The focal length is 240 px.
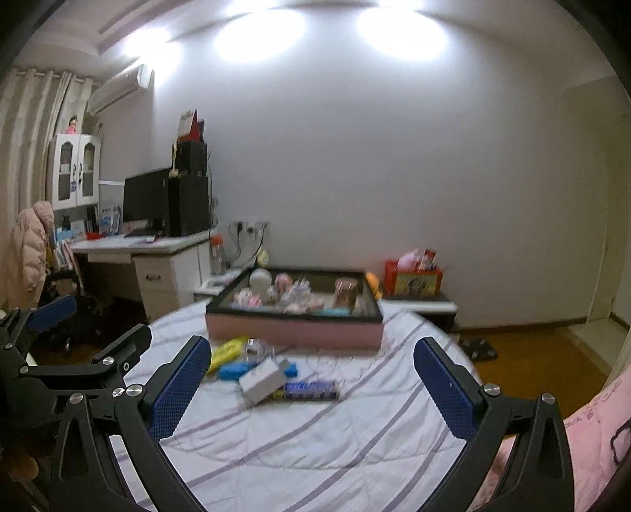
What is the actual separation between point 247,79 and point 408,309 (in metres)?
1.763

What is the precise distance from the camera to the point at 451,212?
1.342m

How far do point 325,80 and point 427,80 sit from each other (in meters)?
0.692

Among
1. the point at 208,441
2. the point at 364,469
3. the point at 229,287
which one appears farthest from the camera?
the point at 229,287

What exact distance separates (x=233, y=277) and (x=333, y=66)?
1.520m

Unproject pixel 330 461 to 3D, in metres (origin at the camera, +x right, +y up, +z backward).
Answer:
(0.018, -0.175, -0.171)

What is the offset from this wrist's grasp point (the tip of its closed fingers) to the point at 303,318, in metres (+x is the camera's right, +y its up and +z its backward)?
(-0.011, -0.034, -0.219)

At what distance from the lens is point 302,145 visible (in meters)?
1.341

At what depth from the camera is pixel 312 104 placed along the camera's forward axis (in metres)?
1.259

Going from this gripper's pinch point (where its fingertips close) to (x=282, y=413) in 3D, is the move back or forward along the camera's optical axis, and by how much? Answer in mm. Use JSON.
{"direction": "forward", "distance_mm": 103}

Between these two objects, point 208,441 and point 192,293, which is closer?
point 208,441

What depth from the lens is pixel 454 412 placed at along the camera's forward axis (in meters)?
0.065

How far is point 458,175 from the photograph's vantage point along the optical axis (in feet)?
4.161

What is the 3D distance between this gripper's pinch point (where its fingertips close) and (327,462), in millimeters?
145

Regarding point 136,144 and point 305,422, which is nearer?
point 305,422

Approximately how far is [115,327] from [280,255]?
153.6cm

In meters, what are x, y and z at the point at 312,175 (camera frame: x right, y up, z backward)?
(0.012, 0.571, -1.388)

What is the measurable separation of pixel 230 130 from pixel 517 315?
259.1 centimetres

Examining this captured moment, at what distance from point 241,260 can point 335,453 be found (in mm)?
1491

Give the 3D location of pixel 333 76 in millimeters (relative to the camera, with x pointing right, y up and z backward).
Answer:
(148, 1237, -1183)

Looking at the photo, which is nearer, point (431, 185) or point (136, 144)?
point (431, 185)

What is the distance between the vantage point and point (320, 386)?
0.868 feet

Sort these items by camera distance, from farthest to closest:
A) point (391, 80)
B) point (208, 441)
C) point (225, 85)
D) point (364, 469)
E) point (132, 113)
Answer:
point (132, 113) → point (225, 85) → point (391, 80) → point (208, 441) → point (364, 469)

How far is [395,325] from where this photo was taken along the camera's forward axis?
41.5 cm

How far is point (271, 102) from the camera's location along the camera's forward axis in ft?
4.188

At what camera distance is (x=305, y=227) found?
4.863ft

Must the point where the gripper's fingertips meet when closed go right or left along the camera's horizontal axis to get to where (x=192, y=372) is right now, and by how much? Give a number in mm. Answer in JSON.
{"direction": "left", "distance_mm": 50}
